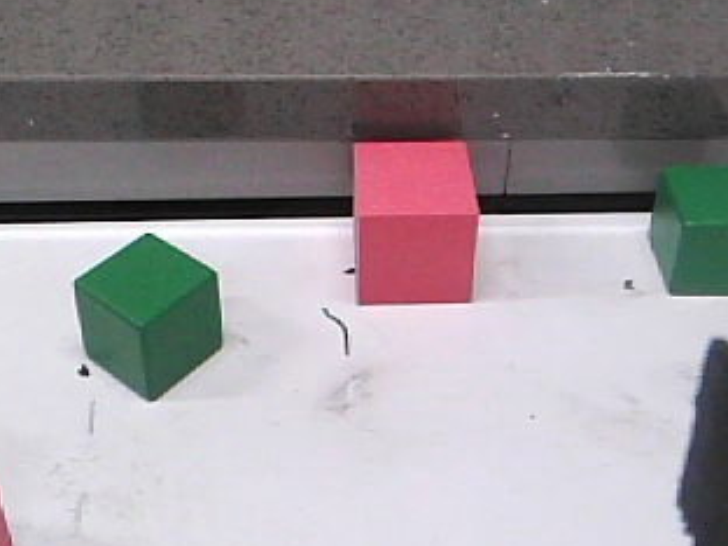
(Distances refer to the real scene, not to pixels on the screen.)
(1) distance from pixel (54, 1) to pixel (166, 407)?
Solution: About 24.9 centimeters.
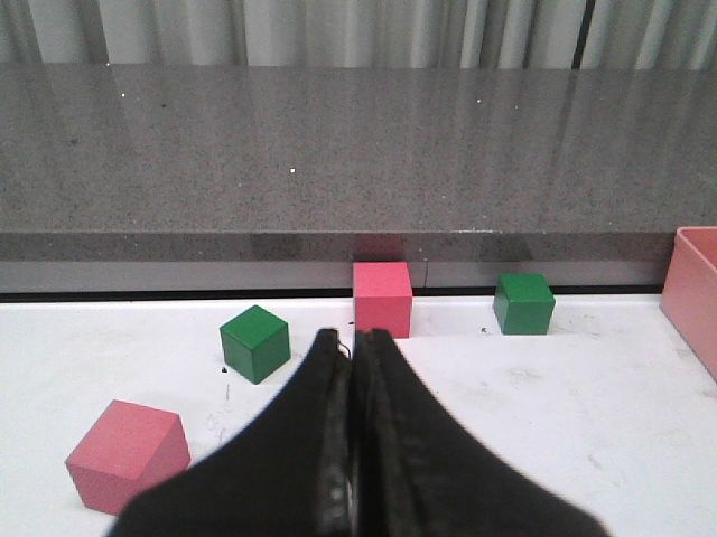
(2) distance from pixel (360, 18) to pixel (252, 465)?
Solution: About 112.6 centimeters.
